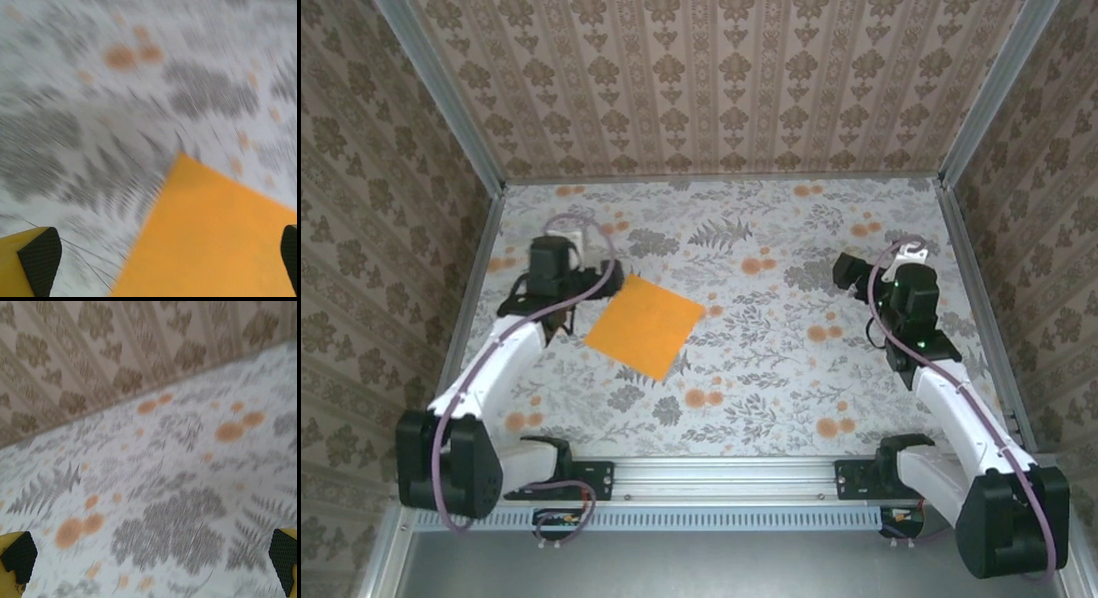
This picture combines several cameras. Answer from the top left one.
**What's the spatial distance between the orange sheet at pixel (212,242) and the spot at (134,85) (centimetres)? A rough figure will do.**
20 centimetres.

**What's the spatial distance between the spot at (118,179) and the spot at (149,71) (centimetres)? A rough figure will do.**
15 centimetres.

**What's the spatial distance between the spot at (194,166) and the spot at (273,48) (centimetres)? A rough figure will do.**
23 centimetres.

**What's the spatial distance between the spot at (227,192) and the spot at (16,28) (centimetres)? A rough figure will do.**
34 centimetres.

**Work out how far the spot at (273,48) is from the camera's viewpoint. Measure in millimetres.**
347 millimetres.

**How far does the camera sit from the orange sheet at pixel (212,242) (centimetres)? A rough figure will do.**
24 centimetres.

